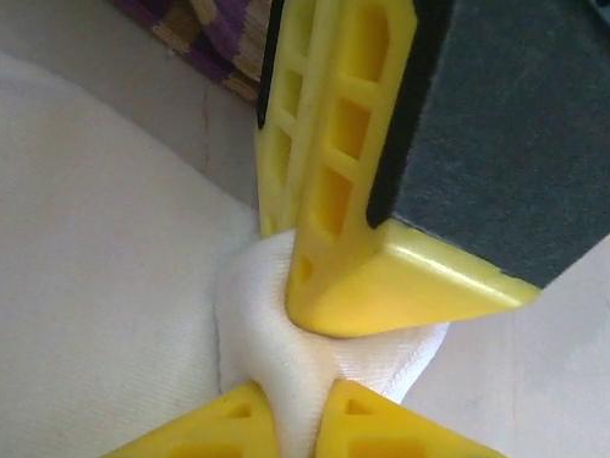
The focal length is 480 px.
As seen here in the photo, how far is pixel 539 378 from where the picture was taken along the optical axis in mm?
179

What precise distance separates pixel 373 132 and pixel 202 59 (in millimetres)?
78

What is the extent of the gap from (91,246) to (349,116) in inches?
2.34

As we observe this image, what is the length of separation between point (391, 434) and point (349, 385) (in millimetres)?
19

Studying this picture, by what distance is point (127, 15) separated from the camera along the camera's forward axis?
0.384ft

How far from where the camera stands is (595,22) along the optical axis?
5.4 cm

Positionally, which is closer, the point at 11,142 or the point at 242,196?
the point at 11,142

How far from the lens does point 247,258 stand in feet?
0.312

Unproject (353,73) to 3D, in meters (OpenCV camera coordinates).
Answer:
(0.007, -0.022, 0.069)

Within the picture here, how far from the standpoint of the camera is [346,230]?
69 mm

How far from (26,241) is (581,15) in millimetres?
94

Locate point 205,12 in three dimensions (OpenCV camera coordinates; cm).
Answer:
(-2.5, -5.4, 12.0)

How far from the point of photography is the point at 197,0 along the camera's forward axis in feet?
0.389

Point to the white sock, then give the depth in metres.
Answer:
[58, 296], 0.090 metres

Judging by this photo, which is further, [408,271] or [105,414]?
[105,414]

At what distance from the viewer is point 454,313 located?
80mm

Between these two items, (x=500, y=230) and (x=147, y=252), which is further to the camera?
(x=147, y=252)

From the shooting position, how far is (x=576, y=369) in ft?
0.647
